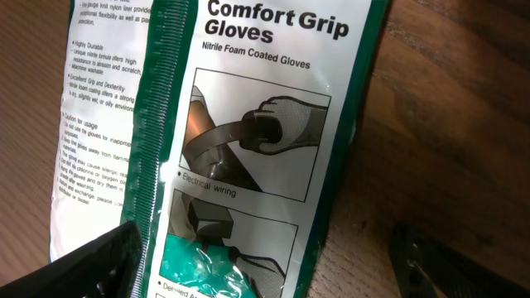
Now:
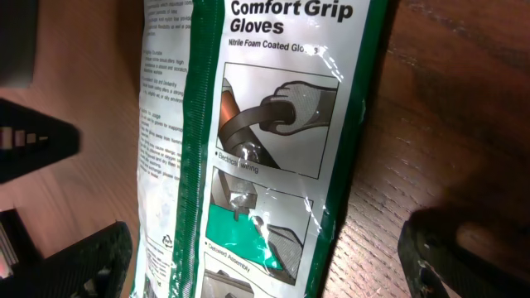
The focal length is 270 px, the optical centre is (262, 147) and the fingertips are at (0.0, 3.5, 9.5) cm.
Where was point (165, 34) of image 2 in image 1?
[109, 25]
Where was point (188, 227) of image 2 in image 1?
[134, 265]
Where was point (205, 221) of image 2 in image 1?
[160, 256]
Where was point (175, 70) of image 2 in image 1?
[123, 71]
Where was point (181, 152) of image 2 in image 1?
[127, 172]
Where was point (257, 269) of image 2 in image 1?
out of view
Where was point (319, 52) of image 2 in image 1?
[311, 68]
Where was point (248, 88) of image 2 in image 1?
[227, 99]
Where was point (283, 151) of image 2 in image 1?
[266, 172]
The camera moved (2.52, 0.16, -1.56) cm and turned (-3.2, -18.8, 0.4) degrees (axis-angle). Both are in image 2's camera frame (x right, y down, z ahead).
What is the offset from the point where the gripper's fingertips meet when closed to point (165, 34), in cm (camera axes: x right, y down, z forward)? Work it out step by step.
In image 1: (109, 25)
Lens distortion: small
With the camera's turn undone = (109, 25) rotated by (3.2, 18.8, -0.4) degrees = (208, 23)
Disparity in x = 208 - 165 = 43 px
Pixels from centre = 208 - 262 = -54 px
Depth = (focal length × move right - pixels from centre × move ahead) / disparity = (270 × 2.52 - (-54) × (-1.56)) / 43 = (680.4 - 84.24) / 43 = 596.16 / 43 = 13.9 cm
Right of the camera = (x - centre x) × depth / focal length = (165 - 262) × 13.9 / 270 = -5.0 cm
Down from the camera = (y - centre y) × depth / focal length = (34 - 147) × 13.9 / 270 = -5.8 cm
From the fingertips = (right, down, depth) - fingertips = (-5.0, -5.8, 13.9) - (0.0, 3.5, 9.5) = (-5.0, -9.3, 4.4) cm
If I closed now, would that point be between the fingertips? no
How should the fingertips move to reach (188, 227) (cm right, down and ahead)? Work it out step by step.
In image 1: (134, 265)
Lens distortion: small
With the camera's turn undone = (134, 265) rotated by (3.2, 18.8, -0.4) degrees = (233, 238)
Disparity in x = 233 - 188 = 45 px
Pixels from centre = 233 - 262 = -29 px
Depth = (focal length × move right - pixels from centre × move ahead) / disparity = (270 × 2.52 - (-29) × (-1.56)) / 45 = (680.4 - 45.24) / 45 = 635.16 / 45 = 14.1 cm
Right of the camera = (x - centre x) × depth / focal length = (188 - 262) × 14.1 / 270 = -3.9 cm
Down from the camera = (y - centre y) × depth / focal length = (227 - 147) × 14.1 / 270 = 4.2 cm
From the fingertips = (right, down, depth) - fingertips = (-3.9, 4.2, 14.1) - (0.0, 3.5, 9.5) = (-3.9, 0.7, 4.6) cm
If I closed now, would that point be between the fingertips? no
